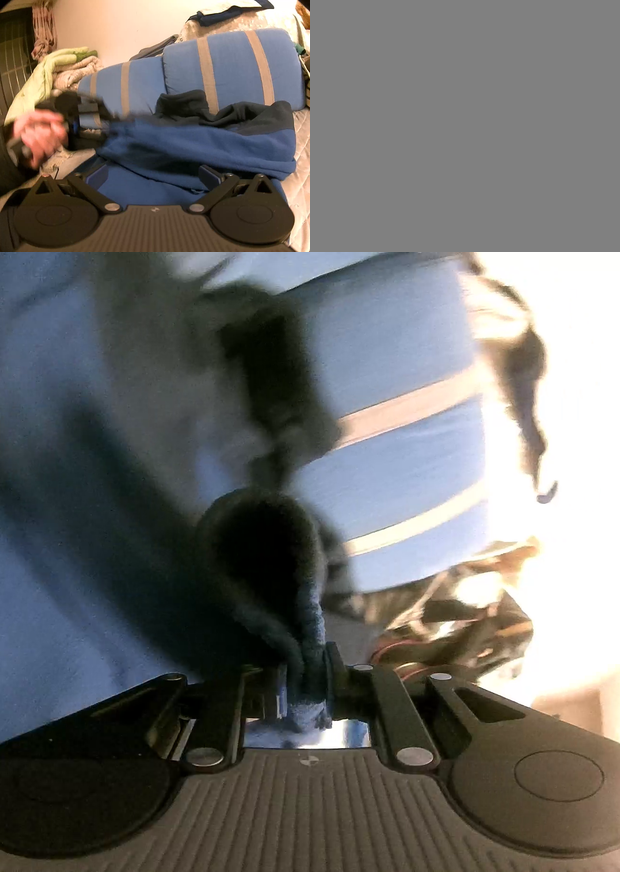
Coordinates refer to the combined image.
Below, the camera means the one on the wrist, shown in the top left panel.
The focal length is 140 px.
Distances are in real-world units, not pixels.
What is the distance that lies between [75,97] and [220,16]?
23.92 inches

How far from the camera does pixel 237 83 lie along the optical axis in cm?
40.3

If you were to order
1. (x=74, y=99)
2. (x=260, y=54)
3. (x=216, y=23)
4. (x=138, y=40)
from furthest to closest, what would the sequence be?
(x=138, y=40), (x=216, y=23), (x=260, y=54), (x=74, y=99)

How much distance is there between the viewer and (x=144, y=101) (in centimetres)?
59.5

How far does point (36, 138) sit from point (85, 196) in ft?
0.577

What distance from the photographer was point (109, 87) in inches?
25.81

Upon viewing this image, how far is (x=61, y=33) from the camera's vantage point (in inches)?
43.03

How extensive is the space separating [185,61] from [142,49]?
1.722 ft

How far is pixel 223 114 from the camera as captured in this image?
36.6cm

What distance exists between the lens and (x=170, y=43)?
0.595m

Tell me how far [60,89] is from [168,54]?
0.708m

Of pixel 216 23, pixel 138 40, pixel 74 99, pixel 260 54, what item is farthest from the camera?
pixel 138 40

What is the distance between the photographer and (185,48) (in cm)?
48.8

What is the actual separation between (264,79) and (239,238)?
0.502m

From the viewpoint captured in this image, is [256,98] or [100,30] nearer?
[256,98]

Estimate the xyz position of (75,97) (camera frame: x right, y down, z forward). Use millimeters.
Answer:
(-137, -61, 216)

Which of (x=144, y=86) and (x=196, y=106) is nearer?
(x=196, y=106)

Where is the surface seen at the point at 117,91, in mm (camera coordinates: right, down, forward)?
(-175, -193, 639)

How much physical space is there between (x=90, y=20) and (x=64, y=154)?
3.781ft

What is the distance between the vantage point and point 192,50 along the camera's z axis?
47.1 centimetres

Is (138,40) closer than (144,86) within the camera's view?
No

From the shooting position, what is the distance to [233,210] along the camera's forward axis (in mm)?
50

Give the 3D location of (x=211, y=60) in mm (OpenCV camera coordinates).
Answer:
(200, -254, 432)
